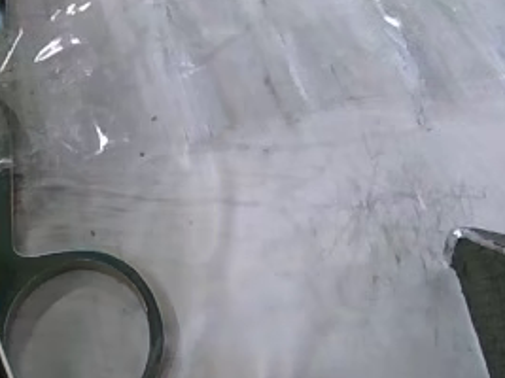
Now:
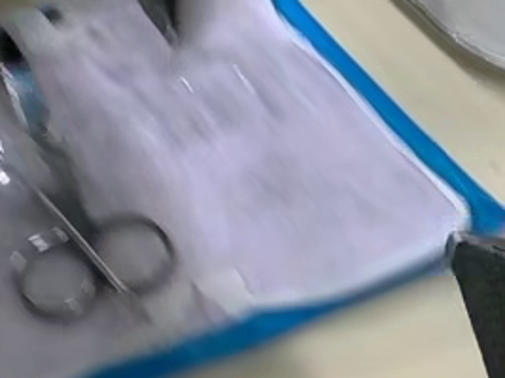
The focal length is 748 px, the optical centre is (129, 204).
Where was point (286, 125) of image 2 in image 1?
[458, 110]
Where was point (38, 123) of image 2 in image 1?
out of view
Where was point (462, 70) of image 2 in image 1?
out of view
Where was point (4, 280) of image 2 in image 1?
out of view
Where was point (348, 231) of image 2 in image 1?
out of view
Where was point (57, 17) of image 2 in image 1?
out of view
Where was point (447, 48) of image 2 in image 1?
out of view
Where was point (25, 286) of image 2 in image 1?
out of view
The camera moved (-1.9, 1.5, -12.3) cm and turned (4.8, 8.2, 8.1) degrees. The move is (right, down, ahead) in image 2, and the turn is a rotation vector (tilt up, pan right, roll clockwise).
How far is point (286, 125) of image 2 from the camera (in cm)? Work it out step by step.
In image 1: (458, 110)
Lens distortion: small
Without the rotation = (458, 110) rotated by (-4.8, -8.2, -8.1) degrees = (324, 141)
Shift in x = 324 - 286 = 38 px
Pixels from centre = 324 - 129 = 195 px
Depth = (focal length * move right - pixels from centre * move ahead) / shift = (748 * (-1.9) - 195 * (-12.3)) / 38 = (-1421.2 - (-2398.5)) / 38 = 977.3 / 38 = 25.7 cm
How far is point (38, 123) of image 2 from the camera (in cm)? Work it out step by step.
In image 1: out of view, so can't triangulate
Depth by eye ~ 26.0 cm
